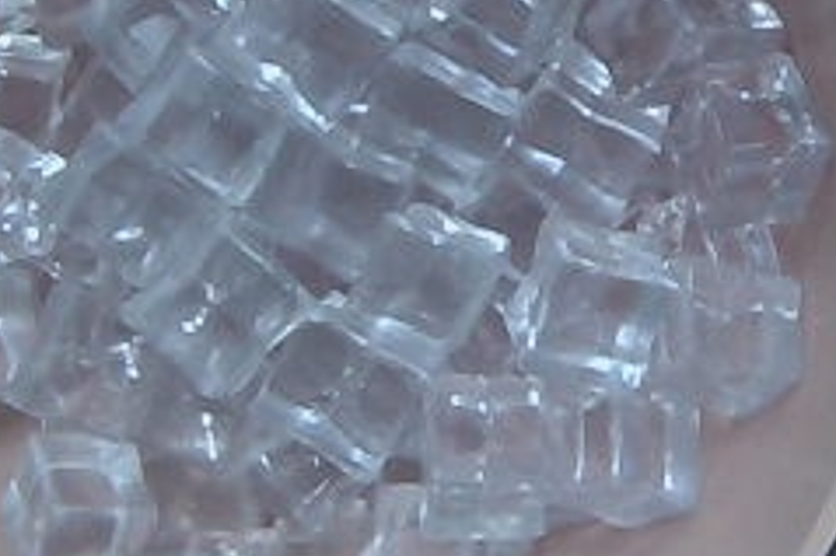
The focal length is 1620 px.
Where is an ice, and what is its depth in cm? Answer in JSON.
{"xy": [75, 501], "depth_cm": 30.0}
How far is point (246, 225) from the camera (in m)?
0.286
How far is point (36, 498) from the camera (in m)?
0.300
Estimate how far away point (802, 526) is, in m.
0.251
